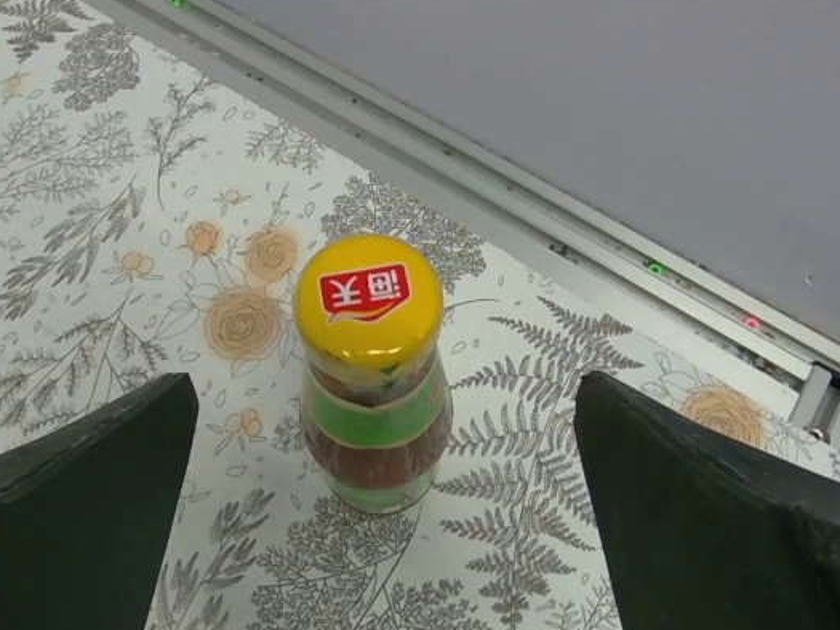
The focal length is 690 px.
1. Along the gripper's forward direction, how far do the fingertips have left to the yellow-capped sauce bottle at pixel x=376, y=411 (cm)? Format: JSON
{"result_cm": 0.9}
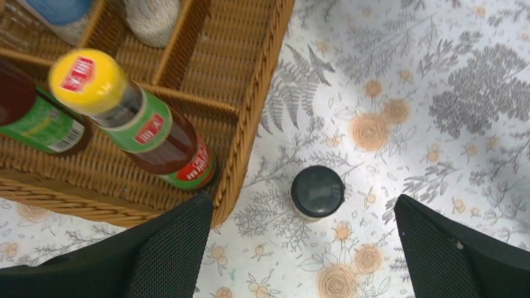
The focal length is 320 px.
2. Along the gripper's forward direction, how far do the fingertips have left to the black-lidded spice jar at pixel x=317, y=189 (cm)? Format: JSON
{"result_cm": 5.6}
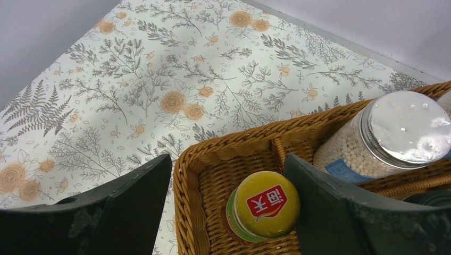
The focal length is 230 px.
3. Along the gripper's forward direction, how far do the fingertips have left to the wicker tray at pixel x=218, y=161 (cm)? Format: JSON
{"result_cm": 8.3}
